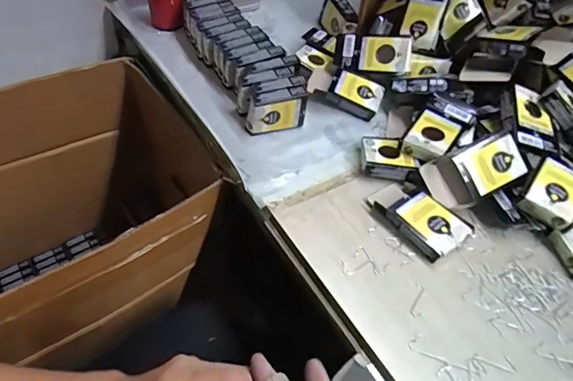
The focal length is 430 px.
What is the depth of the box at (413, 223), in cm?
46.8
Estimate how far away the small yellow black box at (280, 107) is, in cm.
55.3
